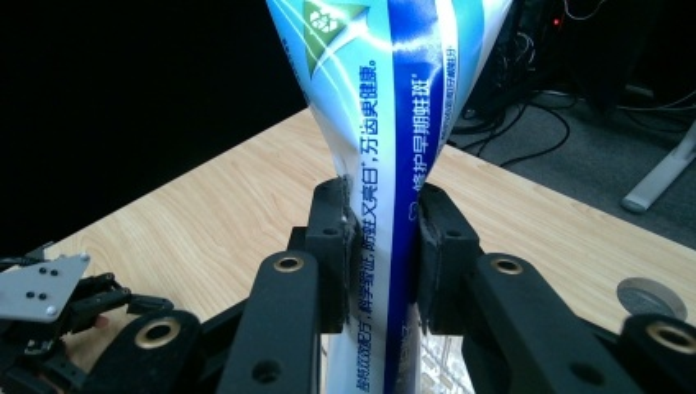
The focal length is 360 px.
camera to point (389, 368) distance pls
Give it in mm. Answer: 95 mm
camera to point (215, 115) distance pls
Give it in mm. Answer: 784 mm
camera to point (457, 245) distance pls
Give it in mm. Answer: 76 mm
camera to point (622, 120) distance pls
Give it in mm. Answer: 1515 mm
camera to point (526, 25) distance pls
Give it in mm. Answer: 1606 mm
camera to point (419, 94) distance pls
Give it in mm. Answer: 79 mm
